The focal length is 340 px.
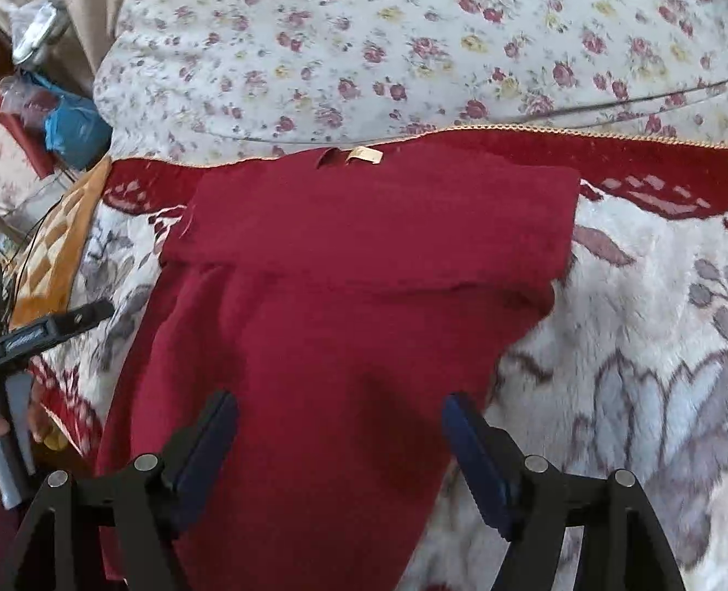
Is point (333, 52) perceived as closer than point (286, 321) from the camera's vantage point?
No

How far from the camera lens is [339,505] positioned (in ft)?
0.484

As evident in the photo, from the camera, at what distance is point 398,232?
8.78 inches

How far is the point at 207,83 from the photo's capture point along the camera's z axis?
0.443m

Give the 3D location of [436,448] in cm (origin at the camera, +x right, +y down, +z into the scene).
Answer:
(3.8, 7.7, 15.5)

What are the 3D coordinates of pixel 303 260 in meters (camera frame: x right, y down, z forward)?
(-0.044, -0.026, 0.244)

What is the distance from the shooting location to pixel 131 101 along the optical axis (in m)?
0.527

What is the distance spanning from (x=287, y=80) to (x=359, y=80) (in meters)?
0.111

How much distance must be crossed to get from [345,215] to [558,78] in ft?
0.922

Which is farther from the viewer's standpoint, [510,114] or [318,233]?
[510,114]

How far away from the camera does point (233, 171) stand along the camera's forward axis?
1.272 ft

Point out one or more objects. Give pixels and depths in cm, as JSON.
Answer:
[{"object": "white quilt", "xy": [400, 38], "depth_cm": 30.6}, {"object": "dark red garment", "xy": [357, 267], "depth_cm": 22.3}, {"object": "small tan label", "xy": [364, 154], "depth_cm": 35.2}]

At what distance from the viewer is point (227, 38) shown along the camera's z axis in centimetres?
39.5

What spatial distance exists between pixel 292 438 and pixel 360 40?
1.381 ft

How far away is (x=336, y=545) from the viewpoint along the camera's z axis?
0.445ft

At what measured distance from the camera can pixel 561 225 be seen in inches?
7.29

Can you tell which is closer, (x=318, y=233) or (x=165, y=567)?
(x=165, y=567)

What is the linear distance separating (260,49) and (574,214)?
468 millimetres
